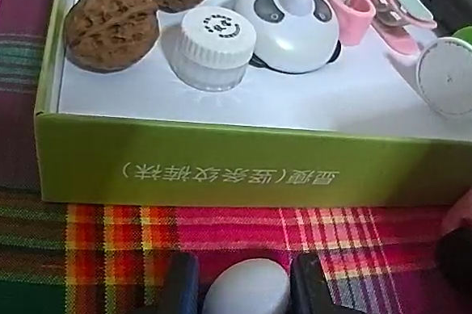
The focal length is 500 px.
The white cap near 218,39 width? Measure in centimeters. 2.5 cm
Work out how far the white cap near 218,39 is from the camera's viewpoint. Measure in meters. 0.162 m
